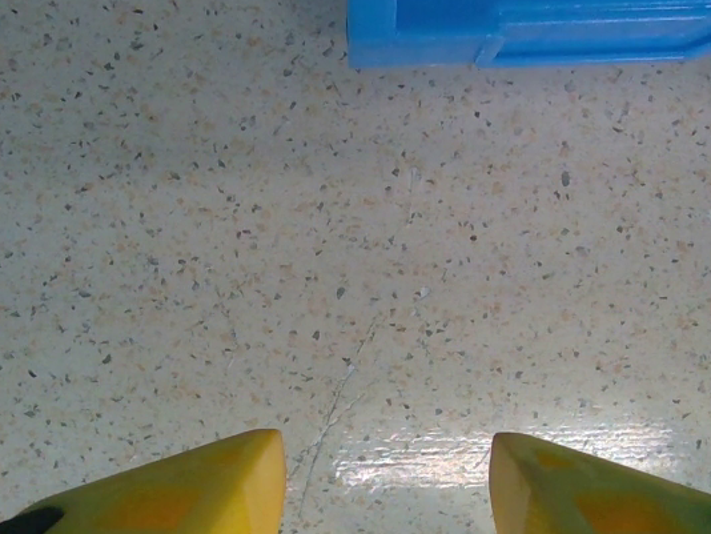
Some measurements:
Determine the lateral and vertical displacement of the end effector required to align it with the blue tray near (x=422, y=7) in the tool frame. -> 0.008 m right / 0.073 m up.
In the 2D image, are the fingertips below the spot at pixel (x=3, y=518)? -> No.
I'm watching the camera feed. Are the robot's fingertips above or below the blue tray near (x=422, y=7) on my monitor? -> Below.
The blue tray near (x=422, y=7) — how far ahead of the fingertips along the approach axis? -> 0.079 m forward.
